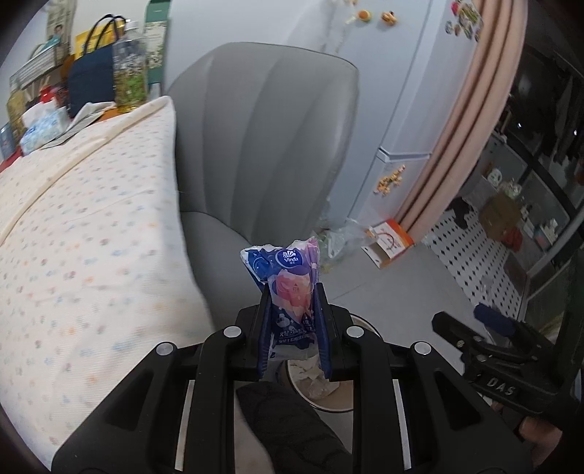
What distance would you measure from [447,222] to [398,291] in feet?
3.510

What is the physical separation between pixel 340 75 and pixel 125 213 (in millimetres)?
371

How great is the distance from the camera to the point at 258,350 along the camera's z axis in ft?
0.237

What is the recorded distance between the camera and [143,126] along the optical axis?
1.027 ft

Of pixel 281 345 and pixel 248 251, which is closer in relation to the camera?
pixel 281 345

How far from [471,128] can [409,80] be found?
49.2 centimetres

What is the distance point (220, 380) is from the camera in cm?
5.4

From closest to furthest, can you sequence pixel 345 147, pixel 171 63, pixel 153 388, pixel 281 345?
pixel 153 388 → pixel 281 345 → pixel 345 147 → pixel 171 63

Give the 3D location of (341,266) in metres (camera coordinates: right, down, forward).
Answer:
(0.254, 0.167, 1.116)

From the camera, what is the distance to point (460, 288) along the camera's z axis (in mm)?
1158

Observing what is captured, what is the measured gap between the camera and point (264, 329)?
0.279ft

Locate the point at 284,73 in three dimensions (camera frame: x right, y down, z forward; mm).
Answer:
(-15, -320, 365)

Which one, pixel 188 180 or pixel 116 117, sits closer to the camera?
pixel 116 117

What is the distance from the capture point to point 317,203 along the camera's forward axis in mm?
342

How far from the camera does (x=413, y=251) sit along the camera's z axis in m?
1.300

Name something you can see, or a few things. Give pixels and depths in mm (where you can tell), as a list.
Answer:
- round waste bin (328, 397): 529 mm
- orange box (388, 240): 1161 mm
- grey floor (401, 284): 1105 mm
- grey chair (263, 145): 426 mm
- crumpled tissue packet (288, 287): 114 mm
- dotted cloth (84, 233)

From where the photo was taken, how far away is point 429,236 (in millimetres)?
1441

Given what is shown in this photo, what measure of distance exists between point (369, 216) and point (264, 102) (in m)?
0.836
